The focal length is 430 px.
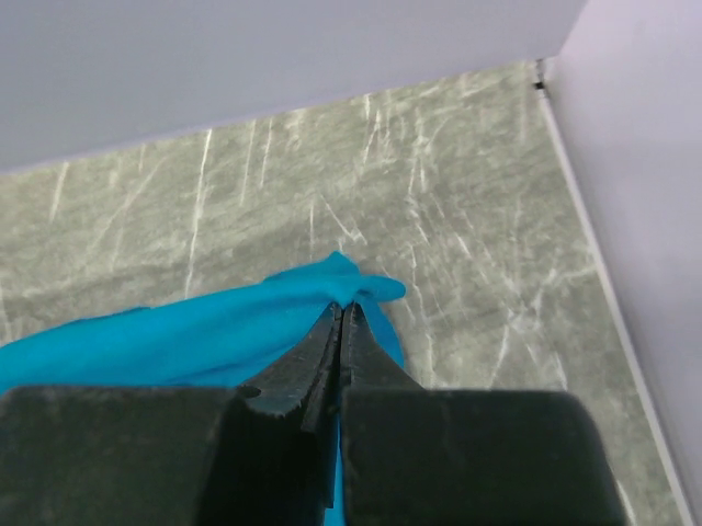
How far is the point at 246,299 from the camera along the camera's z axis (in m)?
0.370

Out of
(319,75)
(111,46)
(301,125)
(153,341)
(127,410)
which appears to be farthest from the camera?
(301,125)

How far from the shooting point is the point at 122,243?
0.411 m

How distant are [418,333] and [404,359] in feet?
0.086

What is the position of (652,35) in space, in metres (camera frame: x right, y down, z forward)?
(0.210, -0.162, 0.306)

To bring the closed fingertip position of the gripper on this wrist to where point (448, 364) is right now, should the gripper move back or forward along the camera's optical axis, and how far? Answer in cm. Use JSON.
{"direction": "forward", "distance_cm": 22.5}

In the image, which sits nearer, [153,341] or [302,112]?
[153,341]

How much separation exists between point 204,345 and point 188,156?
19.1 cm

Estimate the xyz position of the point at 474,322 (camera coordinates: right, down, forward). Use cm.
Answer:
(10.1, 5.5, 38.0)

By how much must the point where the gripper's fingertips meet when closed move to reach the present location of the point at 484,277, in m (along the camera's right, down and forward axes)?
(0.117, -0.003, 0.239)

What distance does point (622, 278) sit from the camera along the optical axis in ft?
1.267

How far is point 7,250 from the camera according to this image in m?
0.416

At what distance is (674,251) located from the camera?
32.5cm

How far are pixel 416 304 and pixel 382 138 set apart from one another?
16.5cm

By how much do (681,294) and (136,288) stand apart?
1.512ft

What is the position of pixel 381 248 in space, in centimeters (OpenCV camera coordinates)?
(2.0, -1.1, 39.9)

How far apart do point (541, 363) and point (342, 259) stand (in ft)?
0.643

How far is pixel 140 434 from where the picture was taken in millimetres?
32

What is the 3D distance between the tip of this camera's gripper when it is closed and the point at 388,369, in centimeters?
6.2

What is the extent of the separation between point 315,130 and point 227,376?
0.245 meters

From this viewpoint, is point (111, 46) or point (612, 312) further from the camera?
point (612, 312)

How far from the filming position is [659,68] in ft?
1.001

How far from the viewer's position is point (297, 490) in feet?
0.201

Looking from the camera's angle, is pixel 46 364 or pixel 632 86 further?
pixel 46 364

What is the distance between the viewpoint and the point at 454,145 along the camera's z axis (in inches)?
16.40

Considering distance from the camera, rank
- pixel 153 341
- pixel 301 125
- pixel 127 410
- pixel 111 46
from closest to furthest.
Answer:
pixel 127 410, pixel 111 46, pixel 153 341, pixel 301 125

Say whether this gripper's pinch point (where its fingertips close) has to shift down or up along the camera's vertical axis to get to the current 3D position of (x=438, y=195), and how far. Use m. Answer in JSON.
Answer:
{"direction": "up", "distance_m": 0.080}
